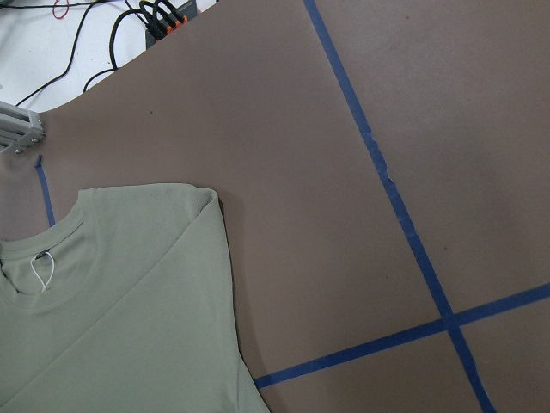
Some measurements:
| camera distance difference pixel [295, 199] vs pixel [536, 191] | 7.5 cm |
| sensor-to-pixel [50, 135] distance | 52.7 cm |
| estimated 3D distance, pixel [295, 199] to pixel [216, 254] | 9.7 cm |
